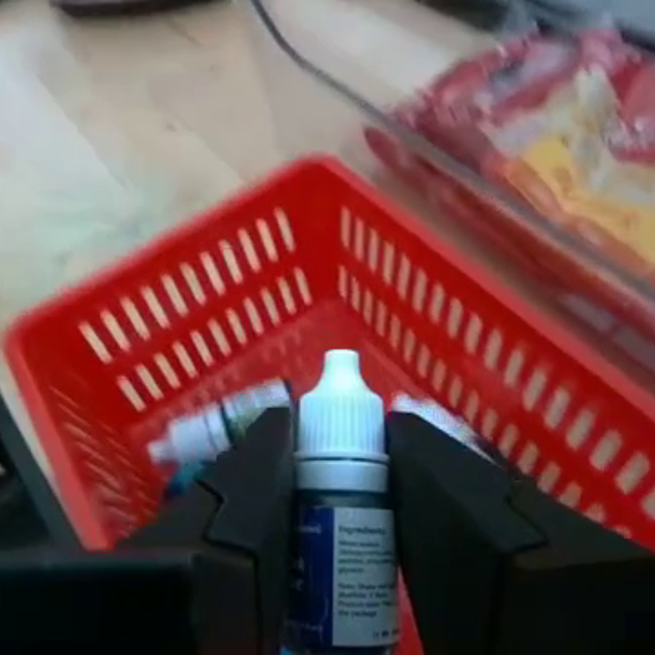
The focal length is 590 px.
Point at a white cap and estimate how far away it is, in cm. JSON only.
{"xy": [341, 406], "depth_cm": 9.3}
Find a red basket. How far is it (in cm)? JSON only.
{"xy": [304, 272], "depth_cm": 20.7}
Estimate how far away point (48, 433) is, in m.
0.144
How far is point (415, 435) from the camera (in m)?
0.091
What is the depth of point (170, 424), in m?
0.203
